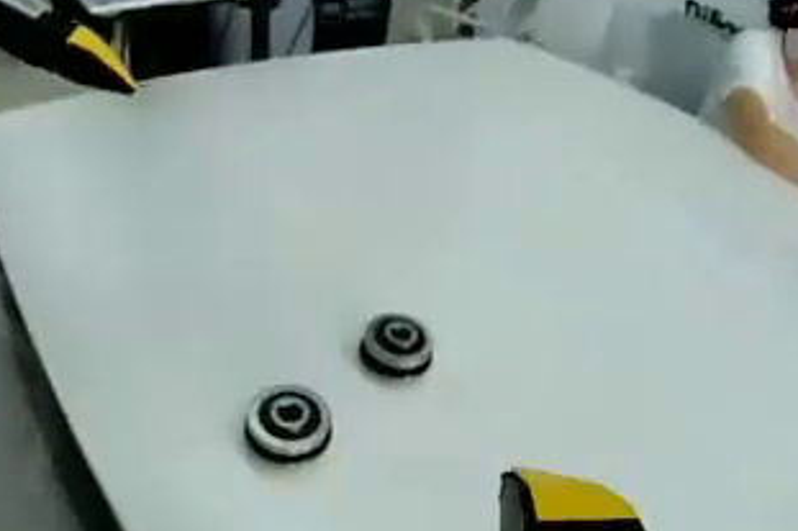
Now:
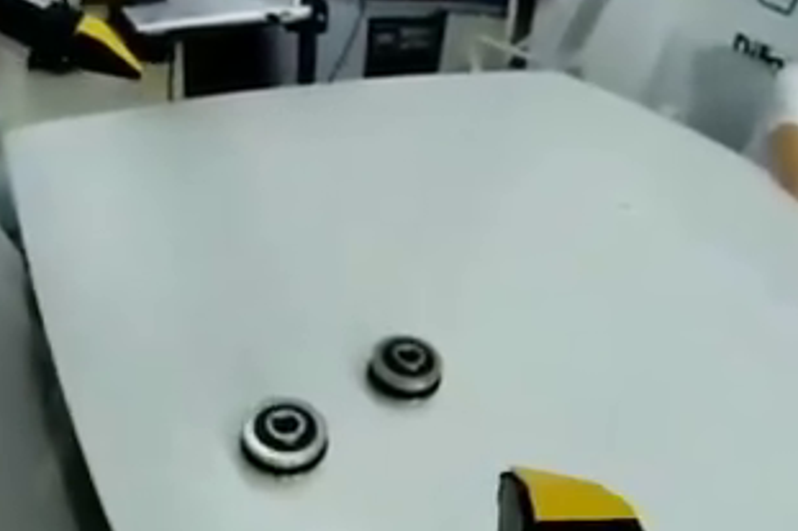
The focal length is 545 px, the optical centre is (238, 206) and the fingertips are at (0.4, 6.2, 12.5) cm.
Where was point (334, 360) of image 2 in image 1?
[325, 342]
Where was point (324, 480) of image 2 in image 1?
[329, 466]
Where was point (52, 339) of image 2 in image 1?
[34, 335]
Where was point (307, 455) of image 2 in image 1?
[313, 442]
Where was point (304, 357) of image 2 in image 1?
[295, 341]
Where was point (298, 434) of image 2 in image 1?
[303, 422]
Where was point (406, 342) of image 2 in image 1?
[397, 320]
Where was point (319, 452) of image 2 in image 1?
[324, 439]
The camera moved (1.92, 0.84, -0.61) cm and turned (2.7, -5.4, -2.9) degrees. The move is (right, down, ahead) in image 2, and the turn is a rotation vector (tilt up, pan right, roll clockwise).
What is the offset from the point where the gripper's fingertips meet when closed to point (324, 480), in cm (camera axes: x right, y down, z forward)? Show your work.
Same point in image 1: (329, 466)
Lens distortion: large, but it has little effect on this depth
Without the rotation = (329, 466) rotated by (-2.7, 5.4, 2.9) degrees = (371, 510)
Shift in x = 371 - 324 = 47 px
Pixels from centre = 371 - 238 = 133 px
Depth = (focal length * move right - pixels from centre * move ahead) / shift = (545 * 1.92 - 133 * (-0.61)) / 47 = (1046.4 - (-81.13)) / 47 = 1127.53 / 47 = 24.0 cm
Right of the camera ~ 4.2 cm
Down from the camera ~ 13.4 cm
From the fingertips = (right, down, depth) - fingertips = (4.2, 13.4, 24.0) - (0.4, 6.2, 12.5) = (3.8, 7.2, 11.5) cm
If I closed now, would that point be between the fingertips? no
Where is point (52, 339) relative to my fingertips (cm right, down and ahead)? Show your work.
Same point in image 1: (34, 335)
Lens distortion: too large to triangulate
Estimated depth ~ 32.5 cm
Right of the camera ~ -11.8 cm
Down from the camera ~ 8.5 cm
From the fingertips = (right, down, depth) - fingertips = (-11.8, 8.5, 32.5) - (0.4, 6.2, 12.5) = (-12.2, 2.3, 20.0) cm
If I closed now, would that point be between the fingertips? no
